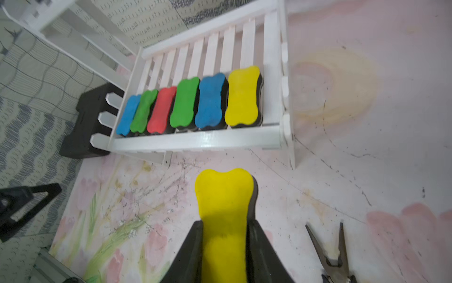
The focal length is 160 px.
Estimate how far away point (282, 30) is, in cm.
18.4
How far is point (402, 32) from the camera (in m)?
0.267
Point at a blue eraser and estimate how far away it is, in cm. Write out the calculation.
Location: (123, 129)
Opposite edges: (121, 134), (134, 95)
Size in pixels = sqrt((134 - 121)^2 + (134 - 95)^2) = 41 px
True size: about 6.8 cm
Depth = focal length * true size / size in pixels = 160 * 6.8 / 41 = 26.5 cm
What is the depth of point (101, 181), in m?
0.492
